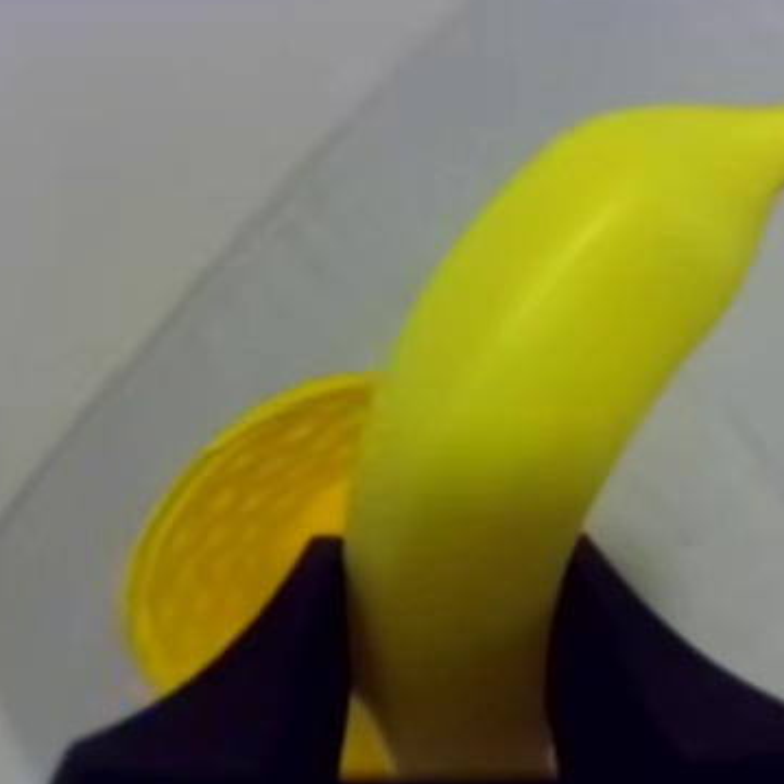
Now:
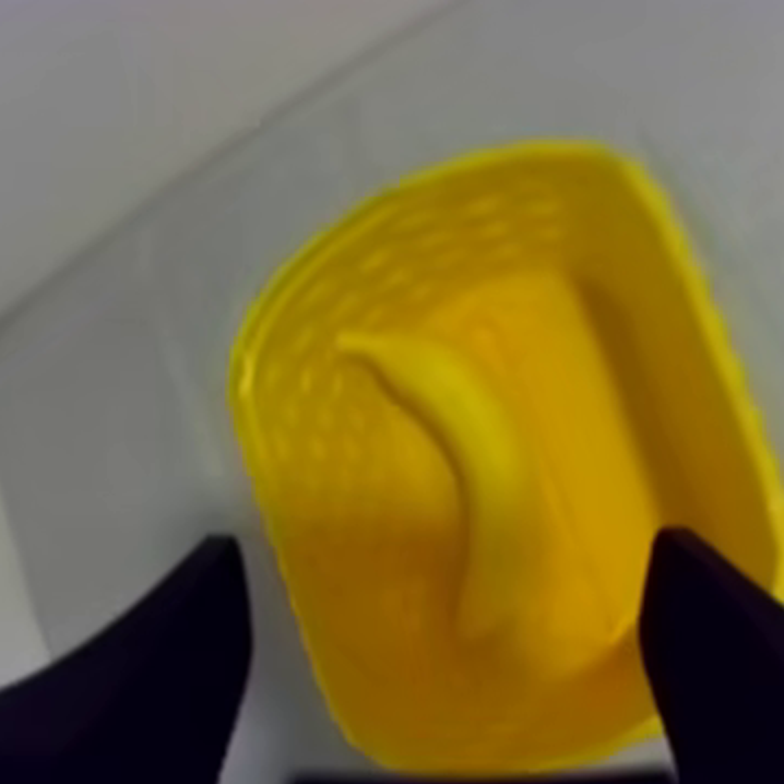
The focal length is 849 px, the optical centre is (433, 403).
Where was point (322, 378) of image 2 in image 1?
[210, 602]
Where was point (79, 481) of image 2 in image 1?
[56, 700]
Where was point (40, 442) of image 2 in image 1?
[17, 670]
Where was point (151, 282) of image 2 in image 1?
[72, 518]
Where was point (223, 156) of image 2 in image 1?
[104, 392]
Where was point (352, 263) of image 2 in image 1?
[200, 508]
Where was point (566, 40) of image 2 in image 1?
[371, 218]
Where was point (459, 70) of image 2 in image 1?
[283, 271]
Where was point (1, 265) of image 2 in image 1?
out of view
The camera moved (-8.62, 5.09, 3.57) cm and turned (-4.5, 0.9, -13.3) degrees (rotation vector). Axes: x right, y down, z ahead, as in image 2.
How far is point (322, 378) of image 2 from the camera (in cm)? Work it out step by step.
Match in image 1: (210, 602)
Lens distortion: too large to triangulate
Depth by eye ≈ 38.1 cm
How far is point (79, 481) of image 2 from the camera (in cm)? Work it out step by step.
Match in image 1: (56, 700)
Lens distortion: too large to triangulate
Depth by eye ≈ 49.7 cm
